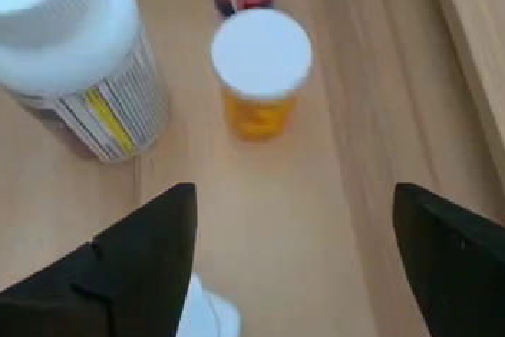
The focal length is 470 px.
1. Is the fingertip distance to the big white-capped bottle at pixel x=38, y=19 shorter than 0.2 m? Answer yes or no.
yes
